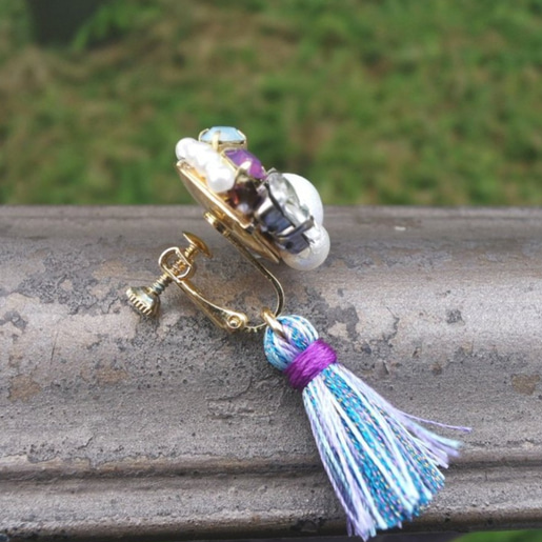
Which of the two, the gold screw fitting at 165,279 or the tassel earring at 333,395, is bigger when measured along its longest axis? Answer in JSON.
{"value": "tassel earring"}
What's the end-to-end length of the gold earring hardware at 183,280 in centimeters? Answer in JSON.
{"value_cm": 1.8}
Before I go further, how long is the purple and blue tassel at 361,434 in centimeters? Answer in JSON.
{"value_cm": 2.8}
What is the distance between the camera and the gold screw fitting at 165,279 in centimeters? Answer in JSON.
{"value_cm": 12.8}
